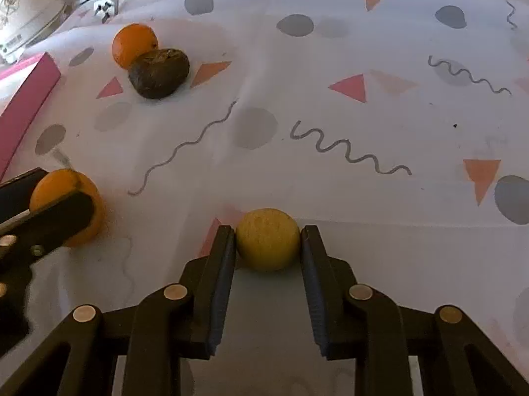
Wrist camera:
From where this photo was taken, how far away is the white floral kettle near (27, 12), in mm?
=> Maybe 316 mm.
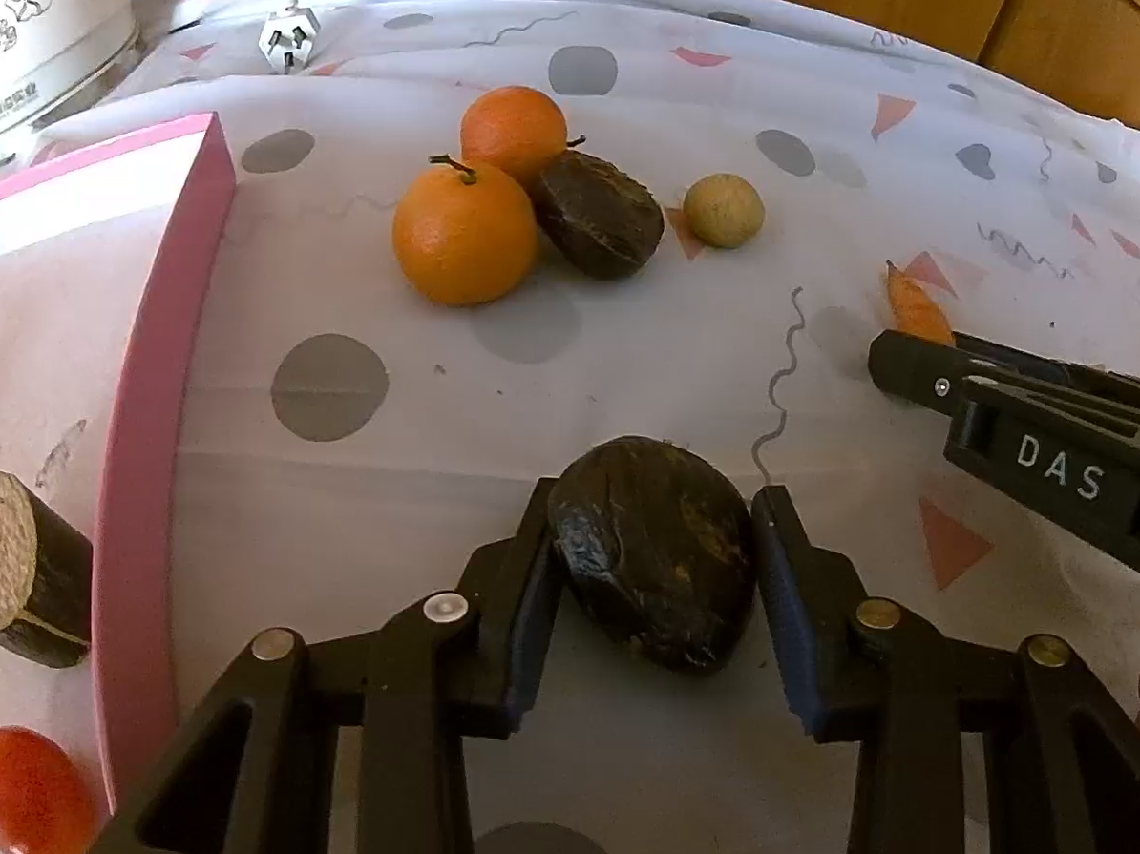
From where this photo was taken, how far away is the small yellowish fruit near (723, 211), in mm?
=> Maybe 189 mm.
